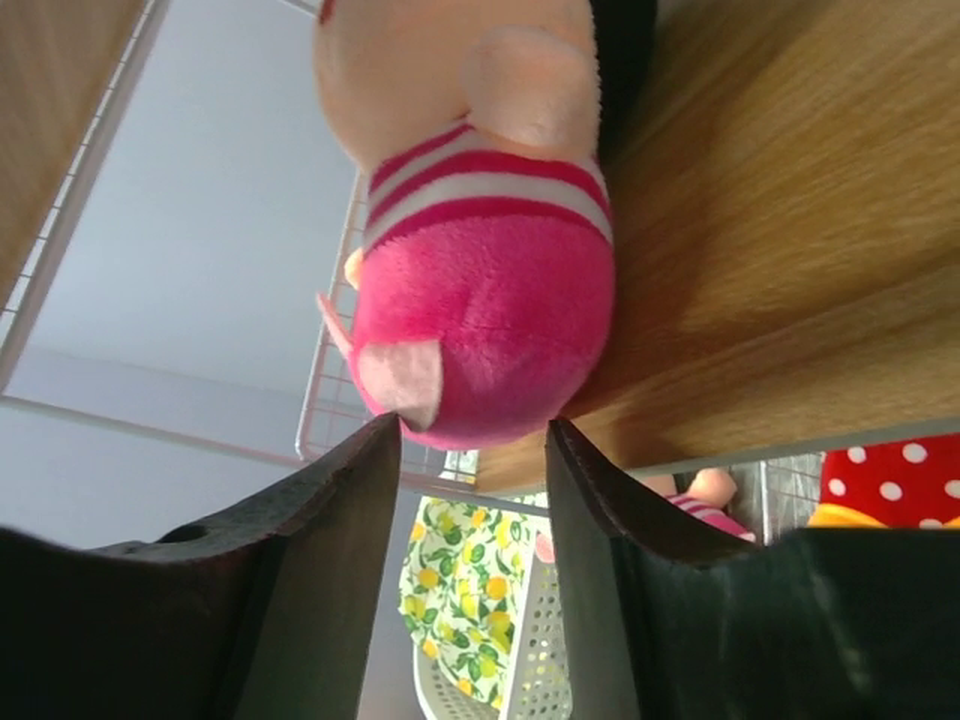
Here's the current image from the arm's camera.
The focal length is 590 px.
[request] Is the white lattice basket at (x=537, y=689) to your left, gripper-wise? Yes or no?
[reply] No.
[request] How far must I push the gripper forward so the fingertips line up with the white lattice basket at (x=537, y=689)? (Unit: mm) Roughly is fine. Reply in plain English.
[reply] About 19 millimeters along the axis.
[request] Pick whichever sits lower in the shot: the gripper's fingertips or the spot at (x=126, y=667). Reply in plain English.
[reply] The spot at (x=126, y=667) is lower in the shot.
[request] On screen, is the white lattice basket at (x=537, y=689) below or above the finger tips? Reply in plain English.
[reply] The white lattice basket at (x=537, y=689) appears below the finger tips in the photo.
